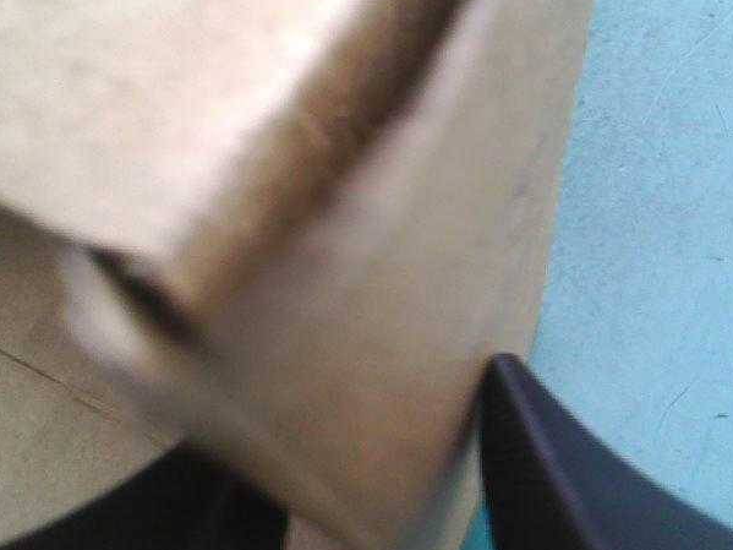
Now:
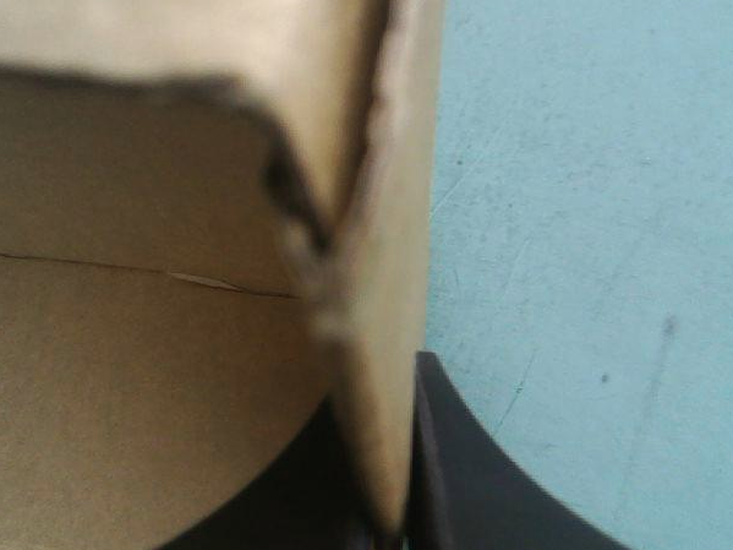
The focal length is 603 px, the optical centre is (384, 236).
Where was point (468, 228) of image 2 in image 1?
[728, 70]
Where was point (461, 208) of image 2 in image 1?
[719, 53]
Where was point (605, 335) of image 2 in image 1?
out of view
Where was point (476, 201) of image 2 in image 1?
out of view
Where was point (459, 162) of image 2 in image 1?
[711, 14]
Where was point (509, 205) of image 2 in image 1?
out of view
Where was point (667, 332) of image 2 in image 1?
out of view
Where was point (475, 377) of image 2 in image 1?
out of view
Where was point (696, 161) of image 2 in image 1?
out of view
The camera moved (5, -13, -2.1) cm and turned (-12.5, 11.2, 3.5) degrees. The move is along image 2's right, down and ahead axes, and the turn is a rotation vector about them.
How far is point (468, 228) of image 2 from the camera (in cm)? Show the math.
In image 1: (728, 70)
Lens distortion: small
With the camera's turn undone = (728, 70) rotated by (12.5, -11.2, -3.5) degrees = (594, -79)
Disparity in y = -79 - 228 = -307 px
Pixels from centre = -79 - 236 = -315 px
Depth = (focal length × move down - pixels from centre × move ahead) / disparity = (603 × (-13) - (-315) × (-2.1)) / (-307) = (-7839 - 661.5) / (-307) = -8500.5 / (-307) = 27.7 cm
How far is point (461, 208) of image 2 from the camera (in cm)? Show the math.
In image 1: (719, 53)
Lens distortion: small
With the camera's turn undone = (719, 53) rotated by (12.5, -11.2, -3.5) degrees = (586, -98)
Disparity in y = -98 - 208 = -306 px
Pixels from centre = -98 - 236 = -334 px
Depth = (focal length × move down - pixels from centre × move ahead) / disparity = (603 × (-13) - (-334) × (-2.1)) / (-306) = (-7839 - 701.4) / (-306) = -8540.4 / (-306) = 27.9 cm
